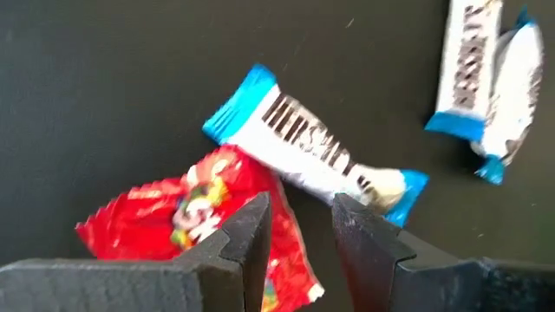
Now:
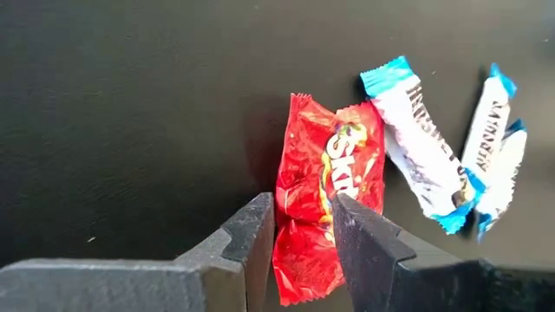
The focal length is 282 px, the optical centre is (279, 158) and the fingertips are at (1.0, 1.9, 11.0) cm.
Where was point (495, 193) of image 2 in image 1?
[504, 122]
